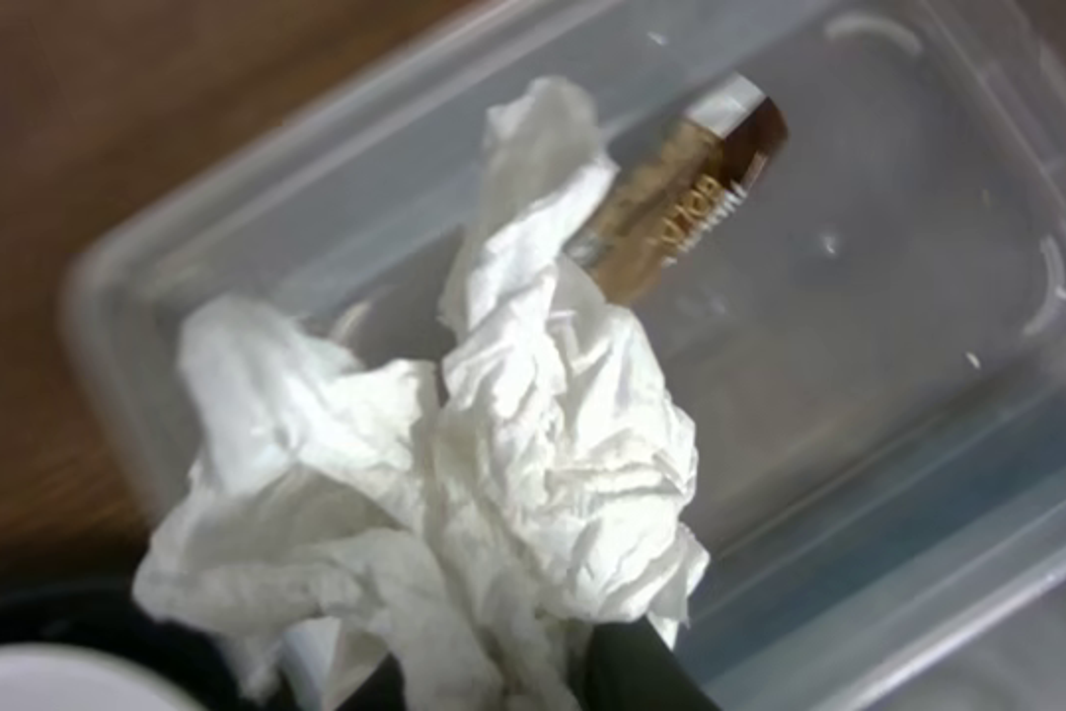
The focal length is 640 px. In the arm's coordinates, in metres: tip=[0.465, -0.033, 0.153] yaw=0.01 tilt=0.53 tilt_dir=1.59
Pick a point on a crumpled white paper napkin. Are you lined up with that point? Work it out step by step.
Crumpled white paper napkin: at (476, 474)
Going straight down, the gripper lands at: (527, 588)
Offset right in the image ≈ -0.008 m
Offset up in the image ≈ 0.017 m
Image right, in the arm's axes = (cos(yaw), sin(yaw)) = (cos(0.01), sin(0.01)) = (1.000, 0.010)
Image up, in the arm's axes = (-sin(yaw), cos(yaw)) = (-0.010, 1.000)
Move = offset right · image right + offset up · image up = -0.008 · (1.000, 0.010) + 0.017 · (-0.010, 1.000) = (-0.008, 0.017) m
Target = tip + move = (0.465, -0.033) + (-0.008, 0.017) = (0.457, -0.016) m
Length of the move = √((-0.008)² + 0.017²) = 0.019 m
Lined up (within 0.02 m)? 0.019 < 0.02, so yes
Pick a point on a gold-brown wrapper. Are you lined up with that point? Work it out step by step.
Gold-brown wrapper: at (682, 178)
Going straight down, the gripper lands at: (527, 588)
Offset right in the image ≈ 0.057 m
Offset up in the image ≈ 0.117 m
Image right, in the arm's axes = (cos(yaw), sin(yaw)) = (cos(0.01), sin(0.01)) = (1.000, 0.010)
Image up, in the arm's axes = (-sin(yaw), cos(yaw)) = (-0.010, 1.000)
Move = offset right · image right + offset up · image up = 0.057 · (1.000, 0.010) + 0.117 · (-0.010, 1.000) = (0.056, 0.118) m
Target = tip + move = (0.465, -0.033) + (0.056, 0.118) = (0.521, 0.085) m
Length of the move = √(0.056² + 0.118²) = 0.131 m
Lined up (within 0.02 m)? 0.131 ≥ 0.02, so no
